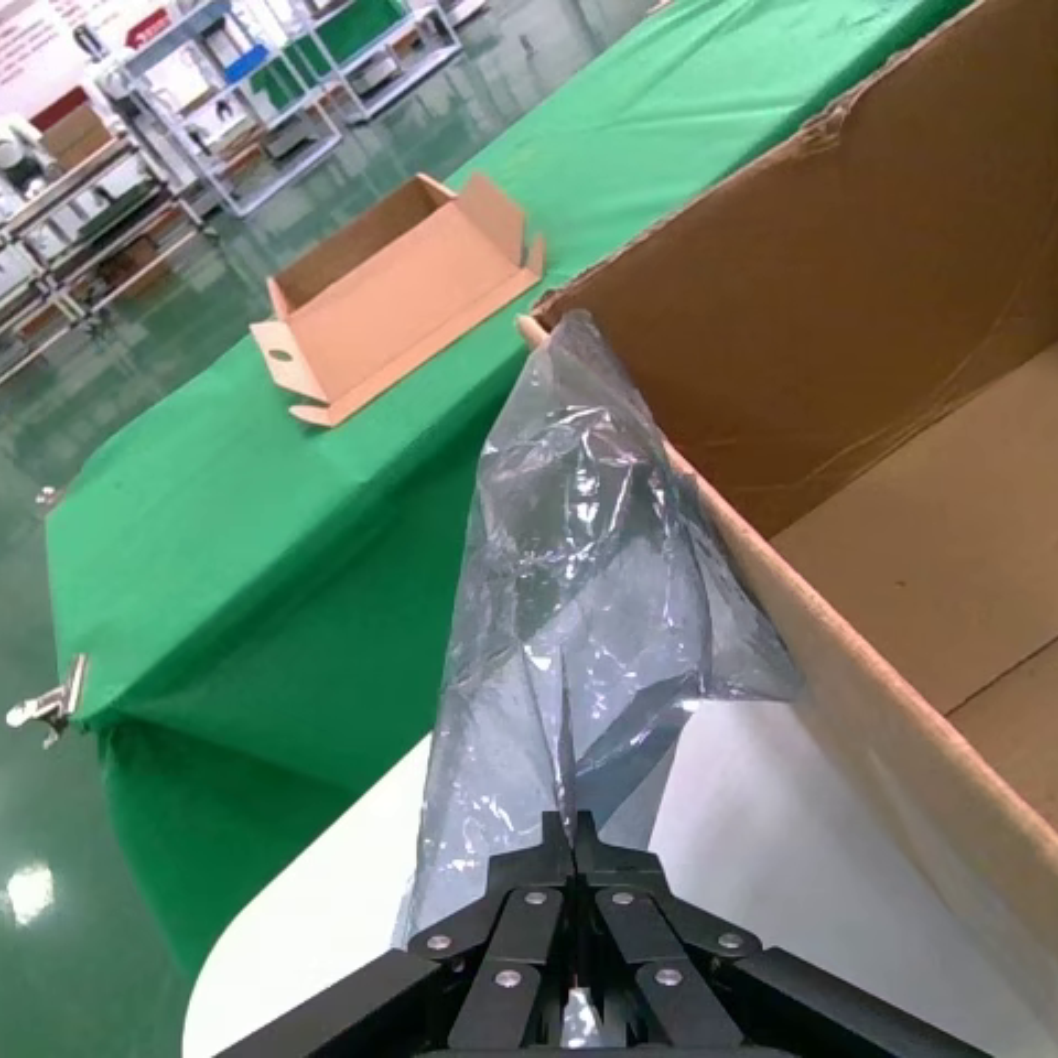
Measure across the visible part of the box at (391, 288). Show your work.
Actual size: about 29.4 cm
Edges: (272, 374), (512, 202)
Apparent size = sqrt((512 - 272)^2 + (374 - 202)^2) = 295 px
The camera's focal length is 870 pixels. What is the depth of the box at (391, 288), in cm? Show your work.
Distance = focal length * actual size / apparent size = 870 * 29.4 / 295 = 86.7 cm
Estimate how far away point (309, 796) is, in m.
0.754
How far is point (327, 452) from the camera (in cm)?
77.3
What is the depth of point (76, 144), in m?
6.079
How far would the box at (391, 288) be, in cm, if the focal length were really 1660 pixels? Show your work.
Distance = focal length * actual size / apparent size = 1660 * 29.4 / 295 = 165.4 cm
